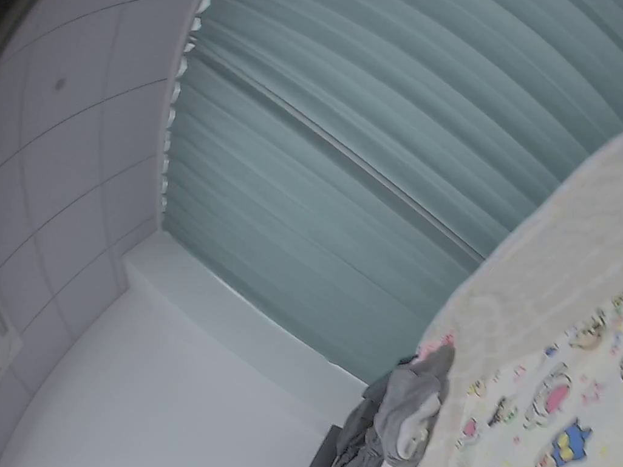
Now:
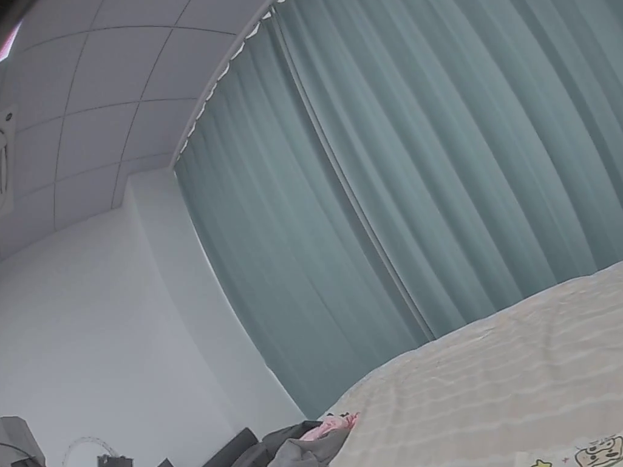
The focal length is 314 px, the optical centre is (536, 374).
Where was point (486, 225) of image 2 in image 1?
[502, 127]
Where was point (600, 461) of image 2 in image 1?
out of view
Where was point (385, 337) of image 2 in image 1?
[437, 282]
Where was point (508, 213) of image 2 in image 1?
[520, 107]
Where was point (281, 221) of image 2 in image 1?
[293, 217]
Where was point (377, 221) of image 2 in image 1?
[389, 170]
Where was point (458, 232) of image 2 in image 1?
[475, 146]
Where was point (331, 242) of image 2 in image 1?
[351, 211]
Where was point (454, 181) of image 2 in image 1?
[453, 98]
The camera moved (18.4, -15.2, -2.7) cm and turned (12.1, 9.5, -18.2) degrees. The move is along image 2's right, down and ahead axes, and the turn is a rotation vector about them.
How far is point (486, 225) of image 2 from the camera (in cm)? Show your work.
Match in image 1: (502, 127)
Lens distortion: too large to triangulate
Depth by eye: about 138.6 cm
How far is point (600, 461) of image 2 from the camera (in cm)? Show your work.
Match in image 1: out of view, so can't triangulate
Depth by eye: about 29.6 cm
